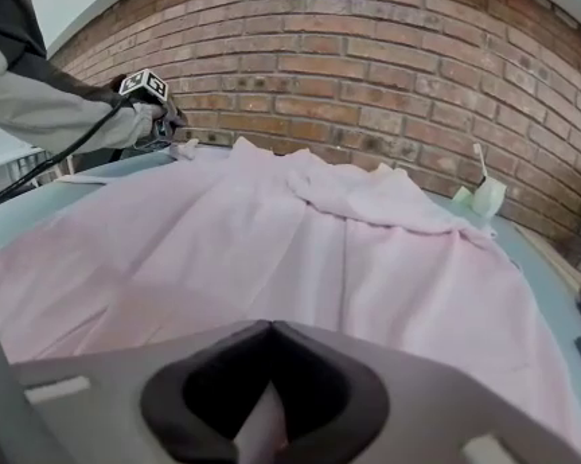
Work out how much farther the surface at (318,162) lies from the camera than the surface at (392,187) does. How much farther the surface at (318,162) is than the surface at (392,187) from the camera: 14.4 centimetres.
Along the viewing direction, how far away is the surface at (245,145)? The surface at (245,145) is at a depth of 47.7 centimetres.
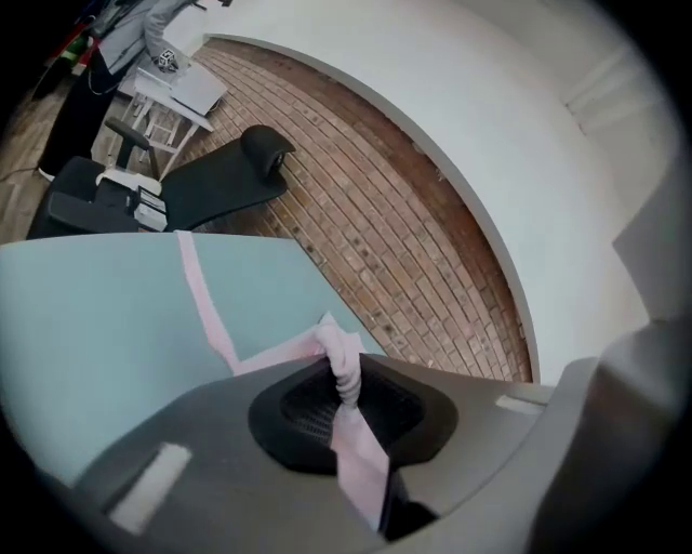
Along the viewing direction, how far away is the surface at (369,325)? The surface at (369,325) is at a depth of 72.1 centimetres.
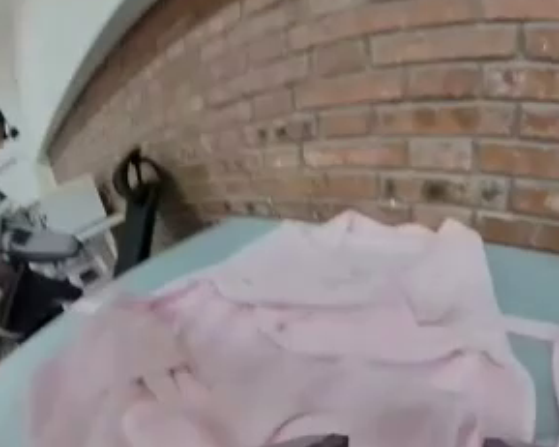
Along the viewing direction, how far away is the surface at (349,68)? The surface at (349,68) is at a depth of 51.0 centimetres.
